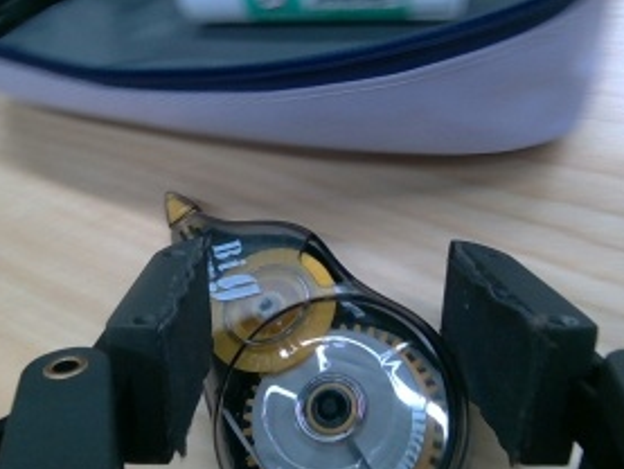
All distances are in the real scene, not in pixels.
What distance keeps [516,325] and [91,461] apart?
58 millimetres

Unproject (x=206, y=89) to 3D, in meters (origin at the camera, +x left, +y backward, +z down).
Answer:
(0.025, -0.116, -0.034)

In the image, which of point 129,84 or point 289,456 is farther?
point 129,84

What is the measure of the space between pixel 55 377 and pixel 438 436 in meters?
0.06

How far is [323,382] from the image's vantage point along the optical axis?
8.7 cm

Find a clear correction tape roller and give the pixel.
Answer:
(330, 409)

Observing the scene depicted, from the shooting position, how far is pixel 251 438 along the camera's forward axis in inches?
3.36

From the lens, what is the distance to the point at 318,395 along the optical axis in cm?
8.6

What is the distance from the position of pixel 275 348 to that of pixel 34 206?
0.381ft

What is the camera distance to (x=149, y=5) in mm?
202

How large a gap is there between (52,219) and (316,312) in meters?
0.11

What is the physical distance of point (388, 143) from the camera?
0.12m

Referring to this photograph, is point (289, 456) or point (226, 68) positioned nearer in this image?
point (289, 456)

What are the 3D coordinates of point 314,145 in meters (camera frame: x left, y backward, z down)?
(0.000, -0.131, -0.024)

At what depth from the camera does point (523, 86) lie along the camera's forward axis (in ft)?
0.36

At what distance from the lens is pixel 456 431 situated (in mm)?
83

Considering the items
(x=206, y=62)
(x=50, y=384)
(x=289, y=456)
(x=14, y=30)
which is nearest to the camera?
(x=50, y=384)

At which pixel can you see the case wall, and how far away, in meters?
(375,102), 0.111 meters

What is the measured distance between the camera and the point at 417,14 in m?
0.16
